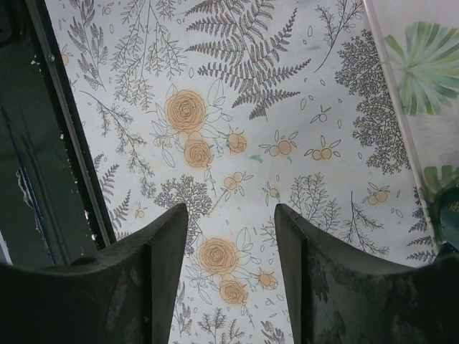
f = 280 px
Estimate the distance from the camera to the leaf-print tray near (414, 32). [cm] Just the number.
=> 21.6
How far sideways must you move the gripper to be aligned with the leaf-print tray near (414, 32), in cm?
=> 14.4 right
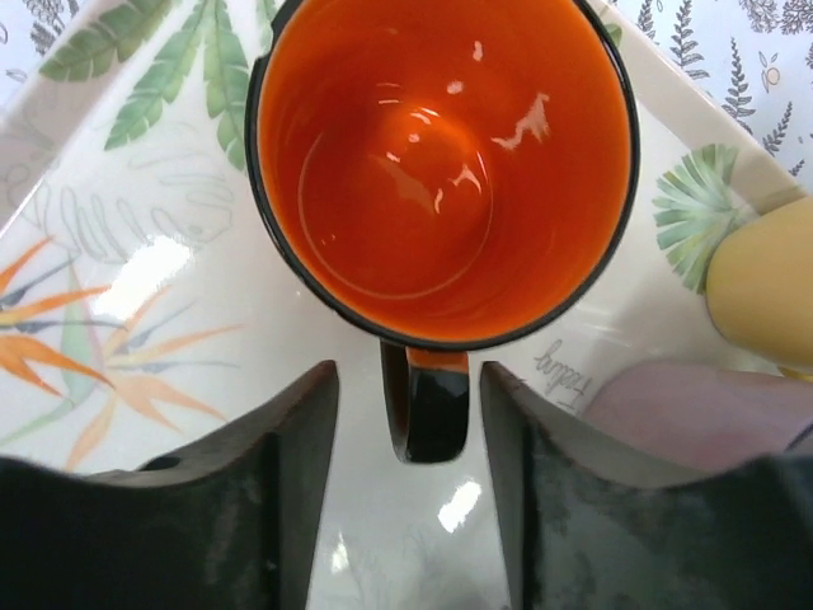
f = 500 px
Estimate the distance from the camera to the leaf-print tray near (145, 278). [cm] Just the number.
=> 17.4
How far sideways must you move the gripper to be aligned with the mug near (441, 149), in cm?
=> 1.2 right
